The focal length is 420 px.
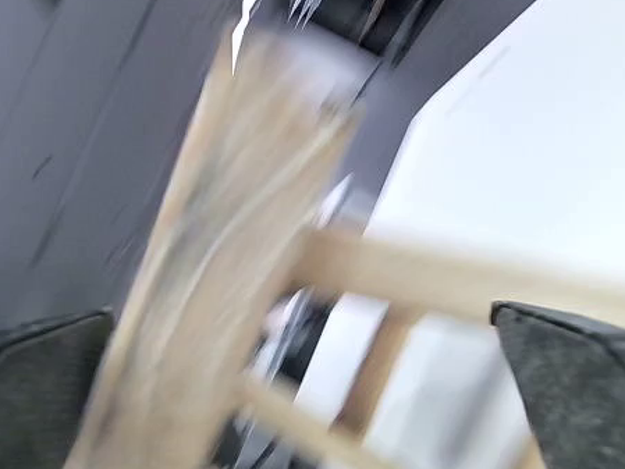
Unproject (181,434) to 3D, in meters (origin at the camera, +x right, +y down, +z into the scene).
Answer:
(-0.029, 0.044, 0.089)

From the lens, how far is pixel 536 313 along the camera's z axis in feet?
0.270

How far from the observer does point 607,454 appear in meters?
0.061

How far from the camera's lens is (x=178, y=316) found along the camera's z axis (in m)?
0.094

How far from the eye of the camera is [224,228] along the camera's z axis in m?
0.098

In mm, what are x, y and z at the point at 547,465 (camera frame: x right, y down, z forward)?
(44, 43, 75)

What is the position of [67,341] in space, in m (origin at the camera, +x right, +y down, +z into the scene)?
(-0.045, 0.020, 0.077)

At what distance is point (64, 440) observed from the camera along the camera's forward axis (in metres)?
0.076

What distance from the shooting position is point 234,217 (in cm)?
9.9

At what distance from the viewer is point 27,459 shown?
0.068m

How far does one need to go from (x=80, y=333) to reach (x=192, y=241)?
0.096ft

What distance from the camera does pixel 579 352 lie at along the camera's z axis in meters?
0.069

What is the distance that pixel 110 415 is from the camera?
0.082 meters
